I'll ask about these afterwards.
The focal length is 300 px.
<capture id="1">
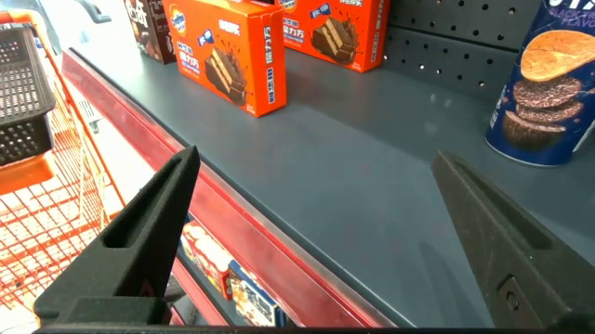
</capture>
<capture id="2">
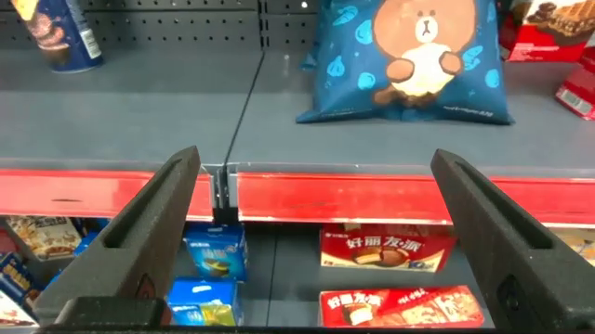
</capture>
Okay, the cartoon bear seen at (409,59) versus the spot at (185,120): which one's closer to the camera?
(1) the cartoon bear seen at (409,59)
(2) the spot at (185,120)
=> 1
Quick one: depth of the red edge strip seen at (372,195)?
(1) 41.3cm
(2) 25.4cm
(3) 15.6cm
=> 2
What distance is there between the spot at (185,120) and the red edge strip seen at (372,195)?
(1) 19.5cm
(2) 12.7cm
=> 1
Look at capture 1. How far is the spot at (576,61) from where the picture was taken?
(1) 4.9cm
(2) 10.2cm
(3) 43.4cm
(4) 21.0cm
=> 4
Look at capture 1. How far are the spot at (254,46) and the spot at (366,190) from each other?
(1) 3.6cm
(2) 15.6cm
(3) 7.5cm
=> 2
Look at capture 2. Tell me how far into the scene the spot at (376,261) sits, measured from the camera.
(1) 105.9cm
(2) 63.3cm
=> 2
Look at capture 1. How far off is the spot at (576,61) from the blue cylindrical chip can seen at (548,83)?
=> 2.0cm
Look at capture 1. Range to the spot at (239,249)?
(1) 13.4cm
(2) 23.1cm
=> 2
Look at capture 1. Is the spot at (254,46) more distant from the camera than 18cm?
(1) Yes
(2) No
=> 1
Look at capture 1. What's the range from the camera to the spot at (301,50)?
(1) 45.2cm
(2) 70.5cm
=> 1
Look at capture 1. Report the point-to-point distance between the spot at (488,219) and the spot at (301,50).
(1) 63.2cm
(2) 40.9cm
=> 2
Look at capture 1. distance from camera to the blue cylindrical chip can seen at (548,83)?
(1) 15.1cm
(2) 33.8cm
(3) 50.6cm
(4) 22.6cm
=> 4
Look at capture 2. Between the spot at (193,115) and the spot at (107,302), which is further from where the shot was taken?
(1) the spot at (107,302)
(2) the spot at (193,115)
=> 2
